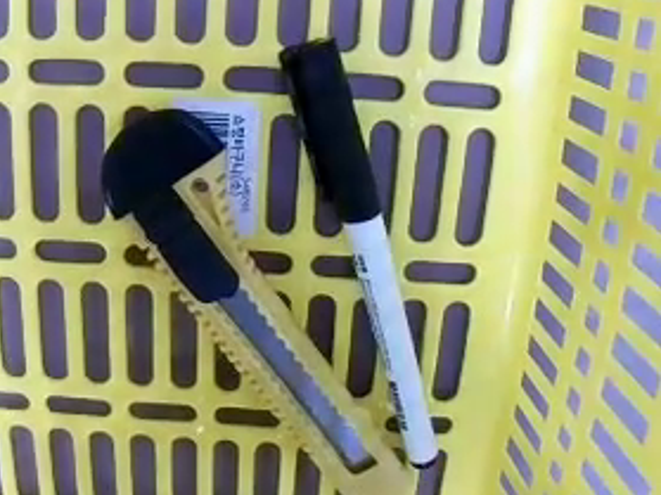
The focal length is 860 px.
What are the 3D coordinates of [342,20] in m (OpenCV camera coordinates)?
(0.003, -0.062, 0.228)

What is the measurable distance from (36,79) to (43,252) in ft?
0.17

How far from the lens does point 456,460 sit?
279 mm

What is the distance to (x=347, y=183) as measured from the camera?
0.746ft

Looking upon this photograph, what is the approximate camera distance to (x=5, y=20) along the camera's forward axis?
0.22 meters

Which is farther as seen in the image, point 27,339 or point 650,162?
point 27,339

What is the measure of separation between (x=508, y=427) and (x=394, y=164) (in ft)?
0.30

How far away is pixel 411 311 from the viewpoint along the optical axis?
26.0 centimetres

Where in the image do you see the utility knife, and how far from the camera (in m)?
[247, 313], 0.243 m

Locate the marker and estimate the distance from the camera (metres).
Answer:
(368,273), 0.239 metres

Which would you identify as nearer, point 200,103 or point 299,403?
point 200,103

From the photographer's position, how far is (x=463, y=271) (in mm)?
256

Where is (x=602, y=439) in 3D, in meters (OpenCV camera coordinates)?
(0.068, 0.047, 0.201)

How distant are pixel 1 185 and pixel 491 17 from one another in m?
0.15

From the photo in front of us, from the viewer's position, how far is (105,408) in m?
0.27

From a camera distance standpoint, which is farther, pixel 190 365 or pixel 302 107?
pixel 190 365

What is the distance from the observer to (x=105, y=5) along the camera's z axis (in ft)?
0.73

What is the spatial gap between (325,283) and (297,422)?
45 mm

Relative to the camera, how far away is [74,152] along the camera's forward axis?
0.777ft
